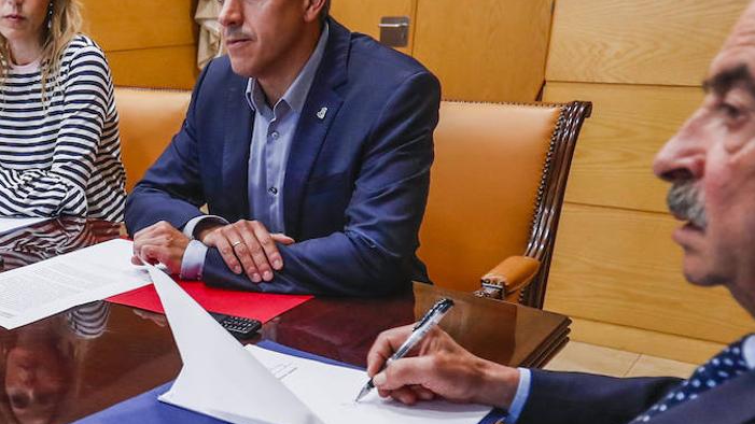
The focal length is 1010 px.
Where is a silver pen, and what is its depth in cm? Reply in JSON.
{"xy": [414, 338], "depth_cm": 103.2}
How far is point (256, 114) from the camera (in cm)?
173.9
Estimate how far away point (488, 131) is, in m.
1.87
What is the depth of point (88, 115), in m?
1.96
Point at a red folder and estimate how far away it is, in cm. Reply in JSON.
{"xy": [218, 299], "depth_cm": 132.2}
